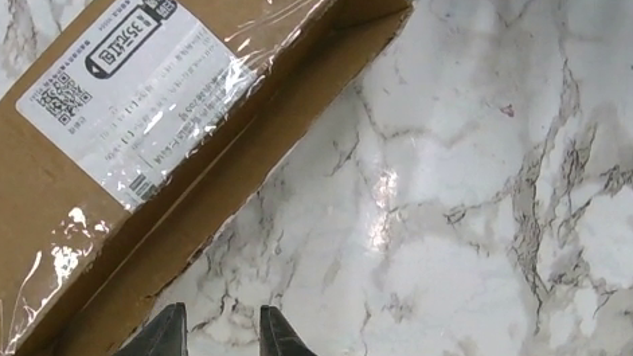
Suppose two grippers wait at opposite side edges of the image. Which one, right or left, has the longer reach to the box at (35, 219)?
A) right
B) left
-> A) right
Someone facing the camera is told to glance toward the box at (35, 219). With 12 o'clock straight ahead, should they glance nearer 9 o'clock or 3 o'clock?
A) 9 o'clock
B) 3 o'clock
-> B) 3 o'clock
